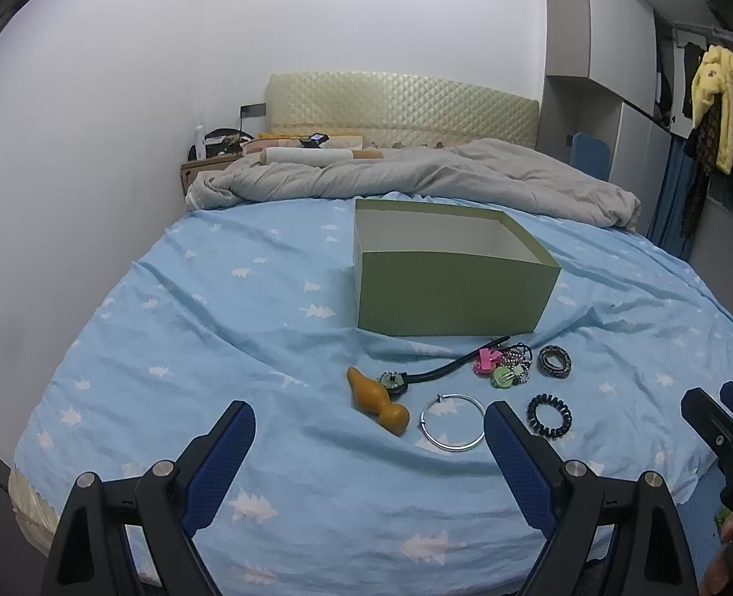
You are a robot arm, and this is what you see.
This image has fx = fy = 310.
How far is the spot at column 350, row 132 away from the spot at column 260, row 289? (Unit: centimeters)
roughly 162.2 centimetres
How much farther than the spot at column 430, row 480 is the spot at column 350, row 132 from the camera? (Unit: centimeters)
The gap is 150.3 centimetres.
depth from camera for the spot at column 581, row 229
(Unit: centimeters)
I'd say 79.0 centimetres.
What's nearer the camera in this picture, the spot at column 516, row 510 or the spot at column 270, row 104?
It's the spot at column 516, row 510.
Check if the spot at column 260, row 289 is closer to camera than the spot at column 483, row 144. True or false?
True
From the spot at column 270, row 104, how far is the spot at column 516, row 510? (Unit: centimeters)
Approximately 209.8 centimetres.
